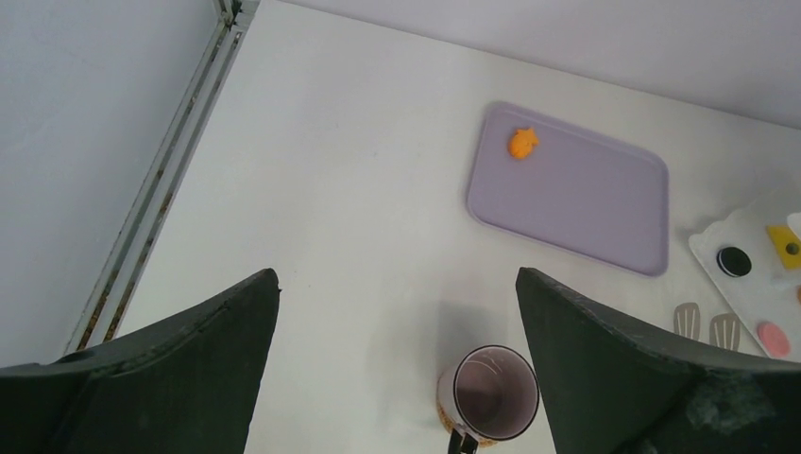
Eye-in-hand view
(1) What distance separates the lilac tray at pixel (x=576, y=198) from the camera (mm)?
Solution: Around 608 mm
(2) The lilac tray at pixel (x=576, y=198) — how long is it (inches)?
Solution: Around 12.1 in
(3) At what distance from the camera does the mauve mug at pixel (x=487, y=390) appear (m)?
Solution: Around 0.479 m
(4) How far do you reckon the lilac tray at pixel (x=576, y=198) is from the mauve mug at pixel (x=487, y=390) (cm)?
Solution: Around 31.4 cm
